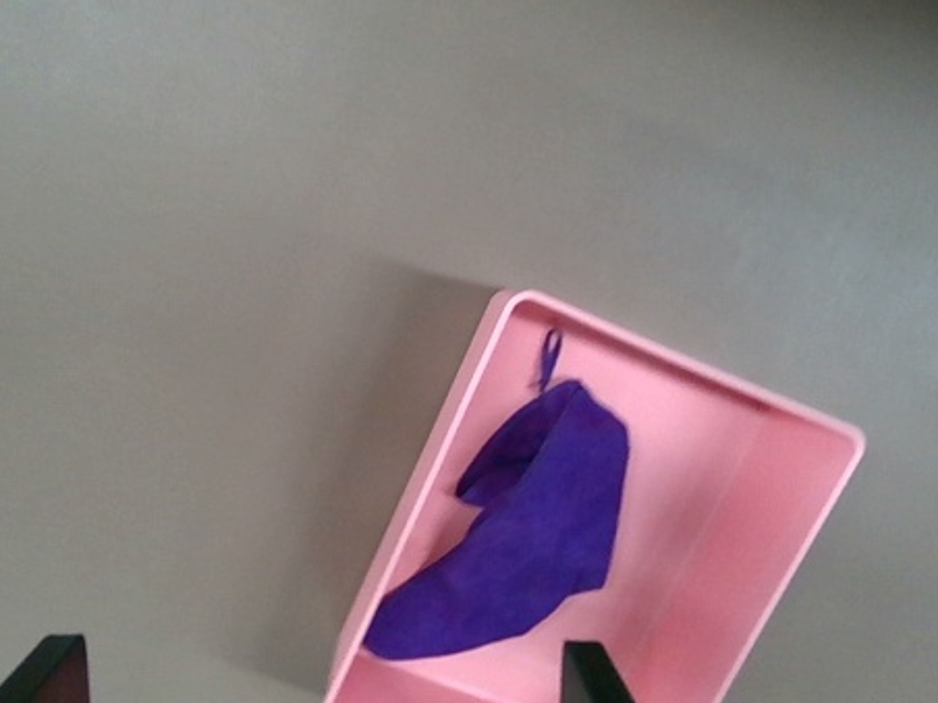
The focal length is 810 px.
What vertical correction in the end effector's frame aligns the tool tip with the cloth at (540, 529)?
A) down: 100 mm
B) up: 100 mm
A
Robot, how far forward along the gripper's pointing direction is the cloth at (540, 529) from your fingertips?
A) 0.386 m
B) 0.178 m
A
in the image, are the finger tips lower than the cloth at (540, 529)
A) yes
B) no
A
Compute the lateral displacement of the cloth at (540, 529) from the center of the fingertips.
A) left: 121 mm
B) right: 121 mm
B
